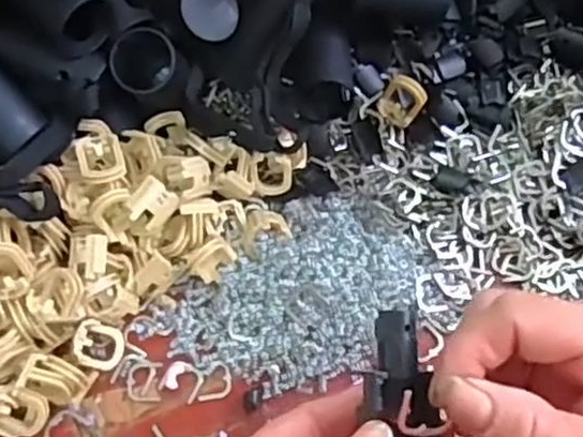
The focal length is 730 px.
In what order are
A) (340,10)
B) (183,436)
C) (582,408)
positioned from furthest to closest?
1. (340,10)
2. (183,436)
3. (582,408)

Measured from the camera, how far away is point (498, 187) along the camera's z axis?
0.378 metres

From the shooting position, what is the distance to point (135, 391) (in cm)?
35.1

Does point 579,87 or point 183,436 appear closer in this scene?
point 183,436

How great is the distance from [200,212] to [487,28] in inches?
7.58

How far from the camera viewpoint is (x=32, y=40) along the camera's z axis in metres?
0.344

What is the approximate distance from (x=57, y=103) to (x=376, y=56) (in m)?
0.170

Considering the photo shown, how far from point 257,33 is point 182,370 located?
0.172 metres

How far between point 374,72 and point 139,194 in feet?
0.484

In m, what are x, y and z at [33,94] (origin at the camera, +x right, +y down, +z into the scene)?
(-0.118, -0.057, 0.345)

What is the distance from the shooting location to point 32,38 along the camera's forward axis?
1.127ft

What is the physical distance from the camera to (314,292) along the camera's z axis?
0.349 metres

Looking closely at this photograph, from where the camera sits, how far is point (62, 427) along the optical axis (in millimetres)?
344

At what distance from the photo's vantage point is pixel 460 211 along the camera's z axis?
1.223ft

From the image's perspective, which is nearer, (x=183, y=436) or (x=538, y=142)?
(x=183, y=436)

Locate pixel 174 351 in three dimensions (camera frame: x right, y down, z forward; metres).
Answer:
(-0.057, 0.065, 0.356)

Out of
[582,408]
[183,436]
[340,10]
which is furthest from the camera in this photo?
[340,10]

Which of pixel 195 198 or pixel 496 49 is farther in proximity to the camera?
pixel 496 49

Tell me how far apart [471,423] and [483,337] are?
2.6cm

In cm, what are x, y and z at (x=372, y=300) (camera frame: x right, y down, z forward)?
(4.0, 4.0, 35.3)

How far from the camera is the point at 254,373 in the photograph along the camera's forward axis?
13.78 inches

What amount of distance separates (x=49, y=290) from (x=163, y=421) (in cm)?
8.1

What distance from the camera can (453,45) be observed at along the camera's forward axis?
41.2 cm
